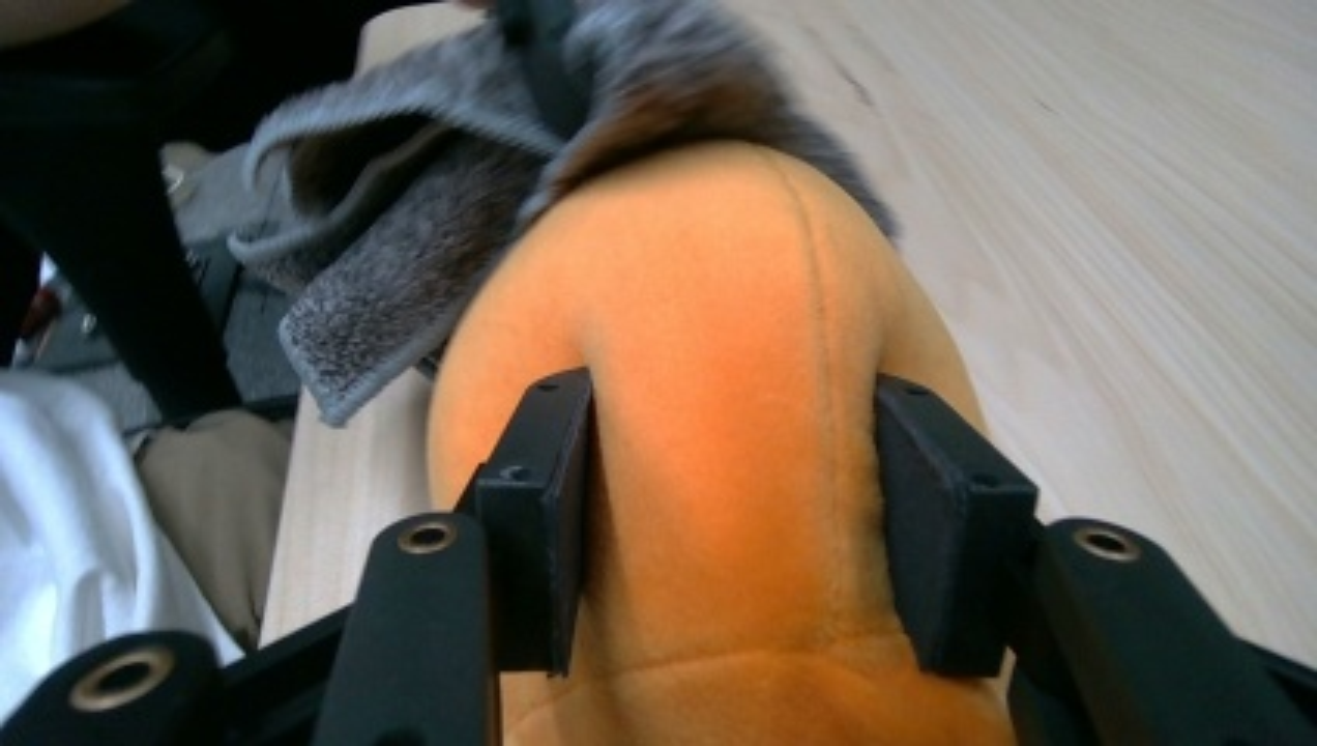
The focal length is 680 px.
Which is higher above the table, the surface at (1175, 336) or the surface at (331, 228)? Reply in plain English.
It's the surface at (331, 228).
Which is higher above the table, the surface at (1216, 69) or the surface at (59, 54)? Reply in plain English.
The surface at (59, 54) is higher.
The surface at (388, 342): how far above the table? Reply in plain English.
It's 2.4 inches up.
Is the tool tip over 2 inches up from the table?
yep
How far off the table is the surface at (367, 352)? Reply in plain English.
It's 2.4 inches up.
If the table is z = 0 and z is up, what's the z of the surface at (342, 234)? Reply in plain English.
Its height is 3.2 inches.
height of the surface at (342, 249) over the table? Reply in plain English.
Its height is 3.1 inches.
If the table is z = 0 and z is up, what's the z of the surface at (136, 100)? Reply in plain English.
Its height is 1.7 inches.
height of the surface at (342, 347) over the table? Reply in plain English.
Its height is 2.4 inches.
